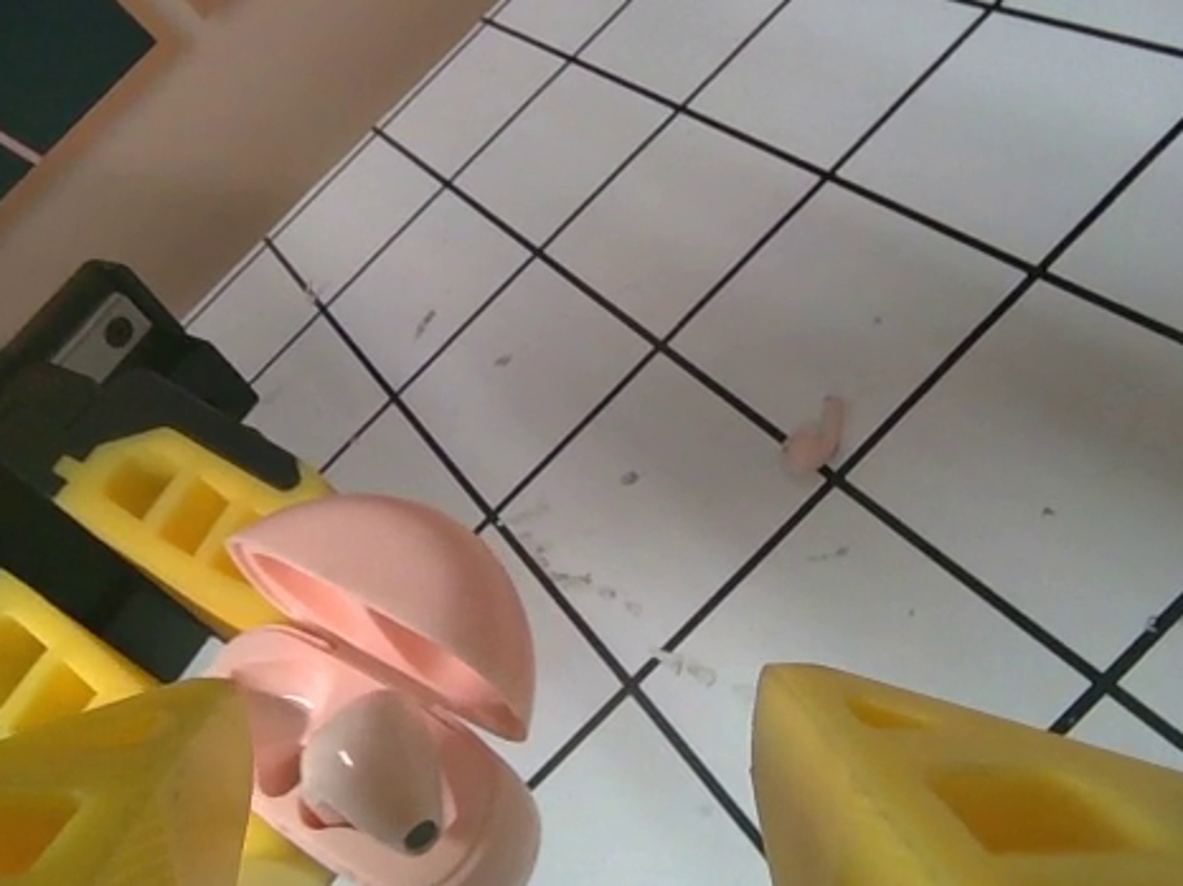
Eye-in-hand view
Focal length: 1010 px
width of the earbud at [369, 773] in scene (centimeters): 1.4
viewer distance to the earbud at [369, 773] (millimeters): 101
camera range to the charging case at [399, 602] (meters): 0.109
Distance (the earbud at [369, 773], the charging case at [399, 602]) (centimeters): 1.7
